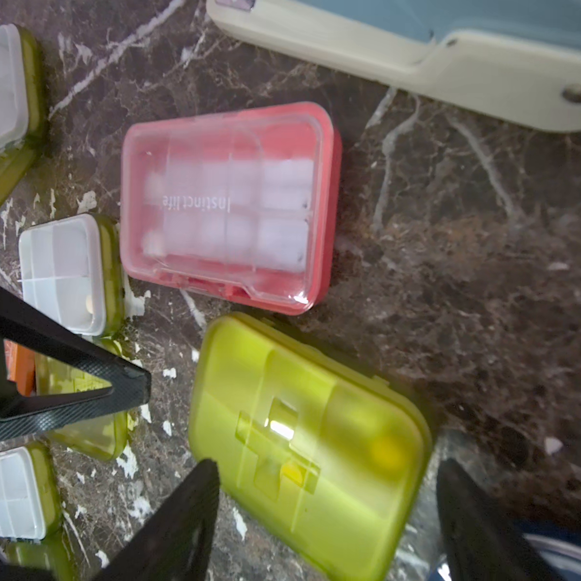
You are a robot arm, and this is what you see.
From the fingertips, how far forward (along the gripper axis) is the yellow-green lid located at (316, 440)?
1.7 cm

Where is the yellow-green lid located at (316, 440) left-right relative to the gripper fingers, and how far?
Left by 0.3 cm

